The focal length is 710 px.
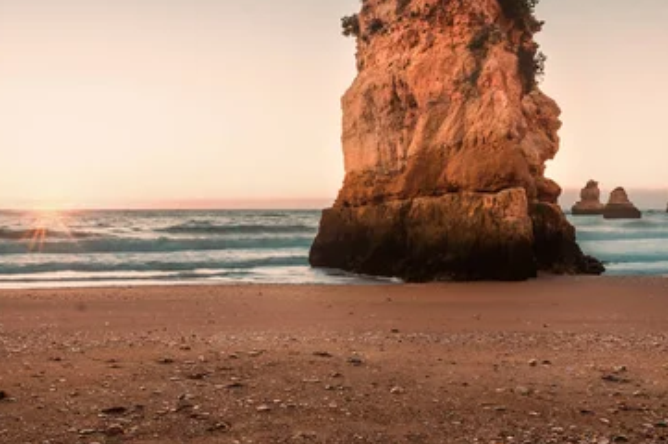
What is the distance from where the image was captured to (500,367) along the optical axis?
9.67 metres

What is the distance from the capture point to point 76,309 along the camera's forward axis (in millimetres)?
16130

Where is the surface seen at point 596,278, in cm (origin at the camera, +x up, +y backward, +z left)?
(-197, -2480, -923)

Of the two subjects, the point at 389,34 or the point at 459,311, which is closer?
the point at 459,311

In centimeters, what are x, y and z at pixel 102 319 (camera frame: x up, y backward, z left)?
(-200, -1464, 477)

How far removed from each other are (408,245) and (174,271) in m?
10.7

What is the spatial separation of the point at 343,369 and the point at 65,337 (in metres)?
5.55

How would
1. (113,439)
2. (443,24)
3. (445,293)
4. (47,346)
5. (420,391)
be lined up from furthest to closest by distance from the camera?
(443,24), (445,293), (47,346), (420,391), (113,439)

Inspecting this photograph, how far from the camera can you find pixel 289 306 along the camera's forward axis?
17001mm

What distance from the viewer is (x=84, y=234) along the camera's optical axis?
54654 mm

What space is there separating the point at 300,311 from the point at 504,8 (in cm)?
1931

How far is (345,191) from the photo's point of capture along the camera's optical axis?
31.4 meters

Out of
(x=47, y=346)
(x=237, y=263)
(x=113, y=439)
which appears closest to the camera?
(x=113, y=439)

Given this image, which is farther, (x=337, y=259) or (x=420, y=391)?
(x=337, y=259)

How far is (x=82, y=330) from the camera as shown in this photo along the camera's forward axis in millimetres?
13163

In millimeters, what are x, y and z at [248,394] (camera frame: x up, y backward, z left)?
(-1951, -8031, 960)

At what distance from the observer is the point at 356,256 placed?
29.2 metres

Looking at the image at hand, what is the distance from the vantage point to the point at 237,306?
16944mm

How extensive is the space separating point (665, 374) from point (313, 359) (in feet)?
15.3

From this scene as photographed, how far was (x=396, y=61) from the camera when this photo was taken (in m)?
29.0

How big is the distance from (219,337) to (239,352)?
1.66m

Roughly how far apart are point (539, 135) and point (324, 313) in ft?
56.0

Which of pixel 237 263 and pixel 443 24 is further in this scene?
pixel 237 263
